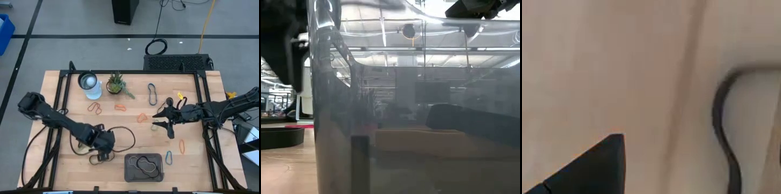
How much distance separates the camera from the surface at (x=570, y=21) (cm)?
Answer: 17.2
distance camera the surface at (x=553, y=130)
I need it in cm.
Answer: 17.7
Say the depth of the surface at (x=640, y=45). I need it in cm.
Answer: 17.3
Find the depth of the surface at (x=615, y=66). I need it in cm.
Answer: 17.4
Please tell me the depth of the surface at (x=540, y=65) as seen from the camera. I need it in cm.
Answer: 17.4
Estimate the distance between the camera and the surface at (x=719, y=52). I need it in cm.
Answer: 17.3
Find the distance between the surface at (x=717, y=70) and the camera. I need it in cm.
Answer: 17.4
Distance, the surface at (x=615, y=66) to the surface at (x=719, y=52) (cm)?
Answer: 4.9
